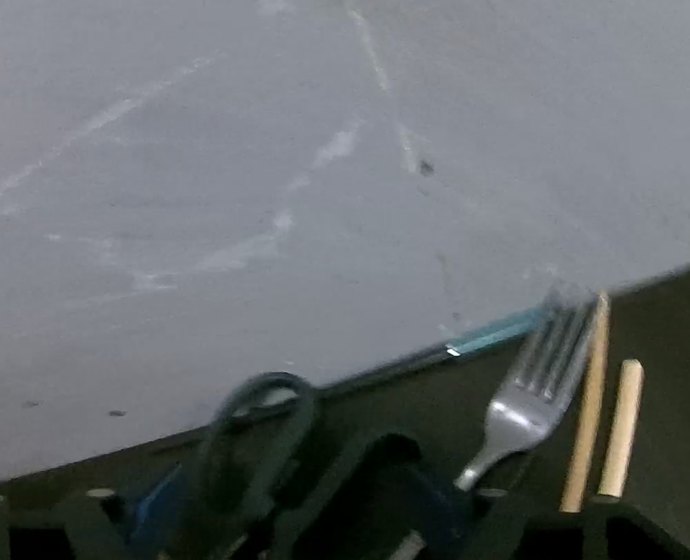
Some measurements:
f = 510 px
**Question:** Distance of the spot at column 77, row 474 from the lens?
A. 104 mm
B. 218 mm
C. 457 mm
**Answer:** B. 218 mm

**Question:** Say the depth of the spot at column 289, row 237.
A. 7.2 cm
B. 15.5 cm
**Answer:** B. 15.5 cm

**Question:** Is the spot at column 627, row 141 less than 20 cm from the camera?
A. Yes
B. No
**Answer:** A. Yes

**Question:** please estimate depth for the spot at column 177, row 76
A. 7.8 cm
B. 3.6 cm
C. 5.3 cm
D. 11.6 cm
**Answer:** D. 11.6 cm

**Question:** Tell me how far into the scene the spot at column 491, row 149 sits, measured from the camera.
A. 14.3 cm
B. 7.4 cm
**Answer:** A. 14.3 cm

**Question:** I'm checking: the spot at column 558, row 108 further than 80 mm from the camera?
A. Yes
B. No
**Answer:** A. Yes

